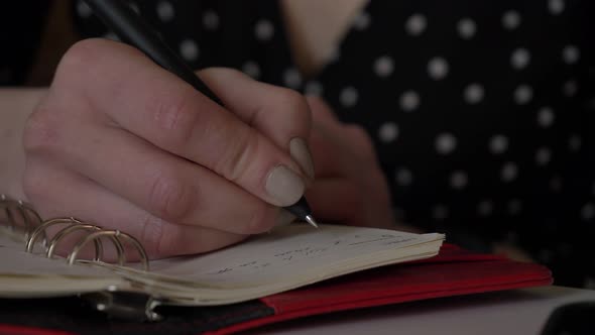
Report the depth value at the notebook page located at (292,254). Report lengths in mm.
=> 296
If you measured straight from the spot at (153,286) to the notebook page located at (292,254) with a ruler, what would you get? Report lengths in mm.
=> 54
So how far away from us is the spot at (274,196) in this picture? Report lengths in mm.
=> 307
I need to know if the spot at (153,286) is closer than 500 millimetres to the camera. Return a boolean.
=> True
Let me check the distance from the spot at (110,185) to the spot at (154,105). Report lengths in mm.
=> 31
